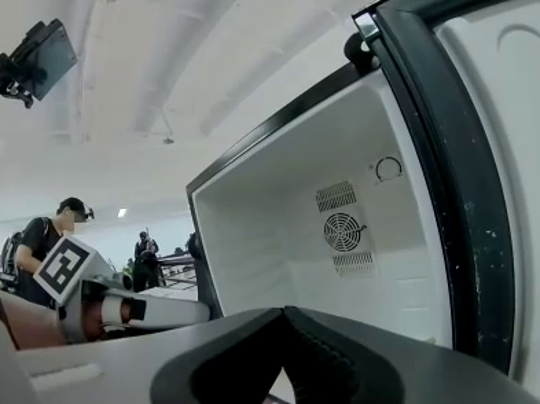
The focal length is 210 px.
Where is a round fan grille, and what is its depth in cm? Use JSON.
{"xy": [342, 231], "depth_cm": 43.4}
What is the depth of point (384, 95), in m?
0.15
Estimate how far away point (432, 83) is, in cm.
9.2
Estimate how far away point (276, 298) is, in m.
0.51
